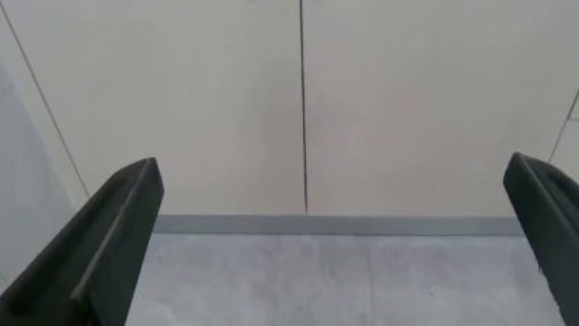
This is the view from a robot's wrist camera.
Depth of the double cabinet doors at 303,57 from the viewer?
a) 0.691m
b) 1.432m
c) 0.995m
a

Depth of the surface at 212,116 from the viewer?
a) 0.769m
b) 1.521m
a

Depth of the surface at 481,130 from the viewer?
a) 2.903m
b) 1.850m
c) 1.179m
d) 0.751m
d

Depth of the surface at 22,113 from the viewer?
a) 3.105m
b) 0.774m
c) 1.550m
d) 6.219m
b

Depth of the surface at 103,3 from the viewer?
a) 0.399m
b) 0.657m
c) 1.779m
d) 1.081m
b

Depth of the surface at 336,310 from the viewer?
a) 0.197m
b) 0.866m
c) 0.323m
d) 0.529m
b

